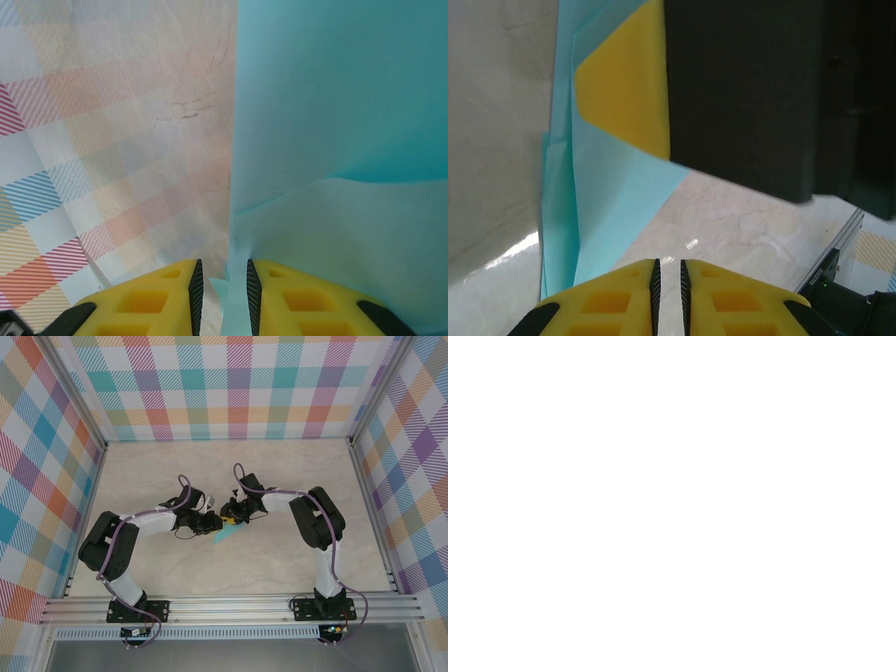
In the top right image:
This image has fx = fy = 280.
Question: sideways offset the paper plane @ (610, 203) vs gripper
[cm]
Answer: 2.7 left

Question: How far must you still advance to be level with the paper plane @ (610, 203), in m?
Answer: 0.036

